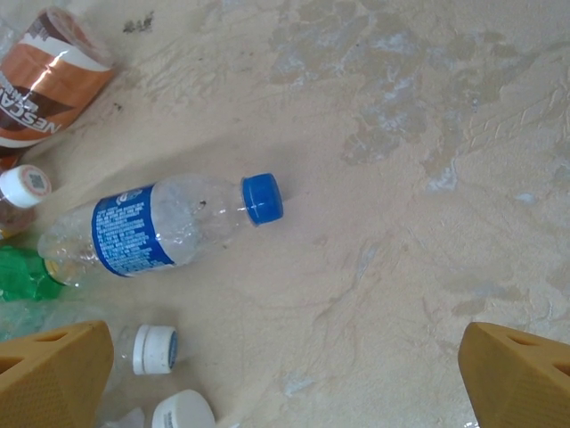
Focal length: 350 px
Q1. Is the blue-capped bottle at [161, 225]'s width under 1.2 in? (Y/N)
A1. N.

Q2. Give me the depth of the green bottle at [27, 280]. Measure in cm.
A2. 25.7 cm from the camera.

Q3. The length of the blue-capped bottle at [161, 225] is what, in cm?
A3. It's about 15.5 cm long.

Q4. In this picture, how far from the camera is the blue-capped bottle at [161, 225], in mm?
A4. Maybe 205 mm.

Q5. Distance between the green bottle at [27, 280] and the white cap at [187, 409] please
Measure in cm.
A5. I get 15.6 cm.

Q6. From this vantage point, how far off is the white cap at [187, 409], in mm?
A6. The camera is 210 mm from the white cap at [187, 409].

